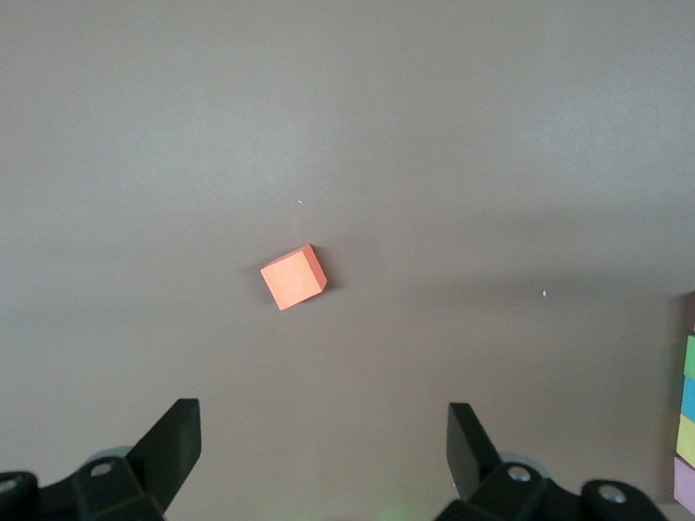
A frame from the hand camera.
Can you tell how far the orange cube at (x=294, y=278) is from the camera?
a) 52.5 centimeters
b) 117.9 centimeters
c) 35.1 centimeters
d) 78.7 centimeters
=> a)
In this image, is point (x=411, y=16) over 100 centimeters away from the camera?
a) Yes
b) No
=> b)
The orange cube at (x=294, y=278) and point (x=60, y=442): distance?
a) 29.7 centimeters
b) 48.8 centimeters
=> b)
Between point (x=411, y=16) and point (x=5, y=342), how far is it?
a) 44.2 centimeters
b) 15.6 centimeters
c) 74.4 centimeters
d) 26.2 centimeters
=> c)
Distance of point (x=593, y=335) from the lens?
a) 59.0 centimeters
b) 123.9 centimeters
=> a)
